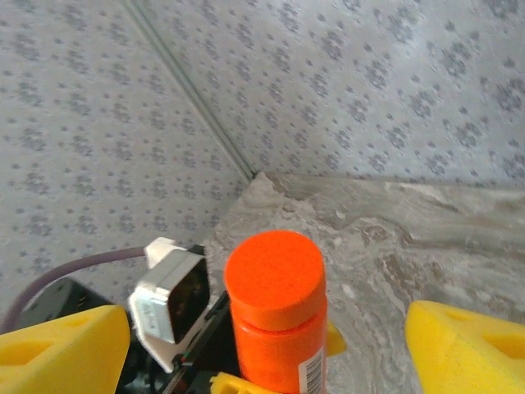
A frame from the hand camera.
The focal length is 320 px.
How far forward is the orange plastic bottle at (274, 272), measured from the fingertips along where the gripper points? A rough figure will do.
about 56 mm
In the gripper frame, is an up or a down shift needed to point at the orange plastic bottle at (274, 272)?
down
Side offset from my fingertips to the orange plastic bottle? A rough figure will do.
right: 4 mm
